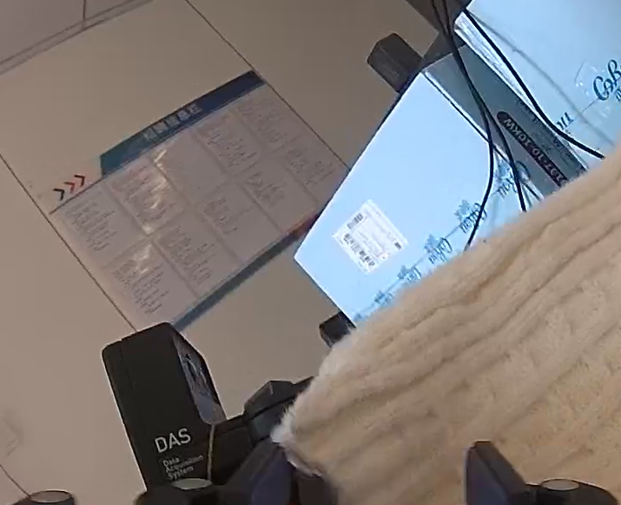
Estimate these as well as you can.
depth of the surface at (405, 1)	351 cm
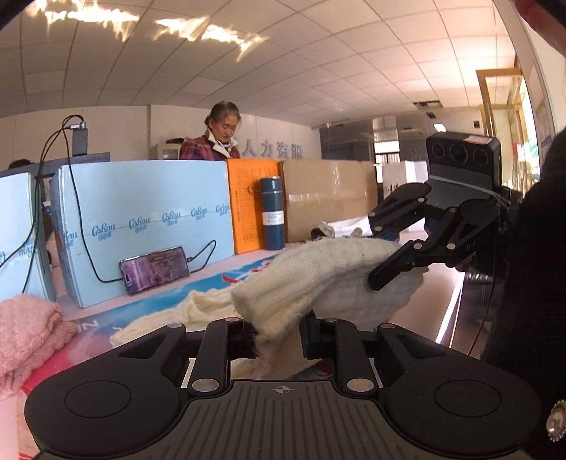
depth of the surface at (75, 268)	38 cm
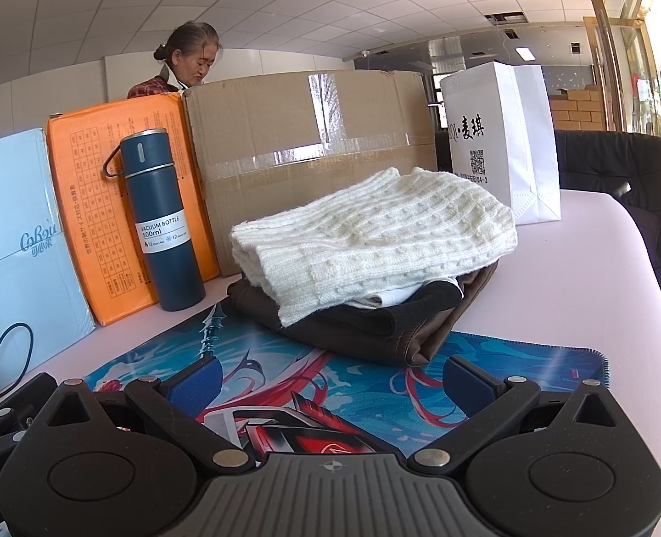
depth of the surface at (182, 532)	4 cm
